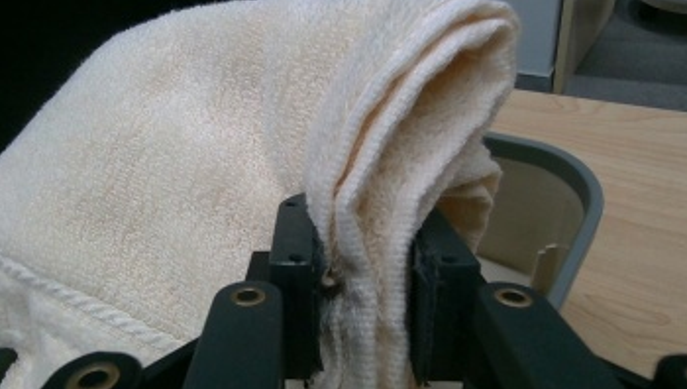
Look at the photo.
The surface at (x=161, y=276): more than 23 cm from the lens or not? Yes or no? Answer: No.
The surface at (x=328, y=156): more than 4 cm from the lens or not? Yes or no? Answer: Yes.
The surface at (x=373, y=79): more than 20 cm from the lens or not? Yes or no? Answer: No.
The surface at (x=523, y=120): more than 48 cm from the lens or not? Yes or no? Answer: No.
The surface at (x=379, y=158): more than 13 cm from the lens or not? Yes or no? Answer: No.
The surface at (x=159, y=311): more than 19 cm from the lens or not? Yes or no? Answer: No.
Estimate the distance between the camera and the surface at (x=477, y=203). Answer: 11.7 cm.
